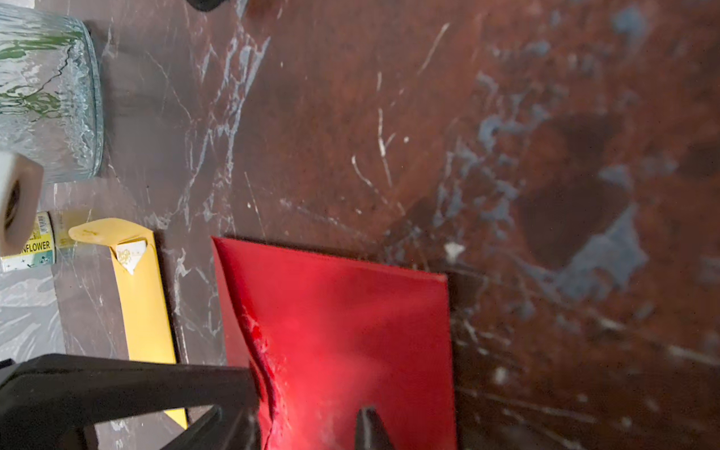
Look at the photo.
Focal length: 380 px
the point at 299,373 distance to camera: 13 centimeters
the point at 197,210 distance to camera: 17 centimeters
the point at 507,184 distance to camera: 8 centimeters
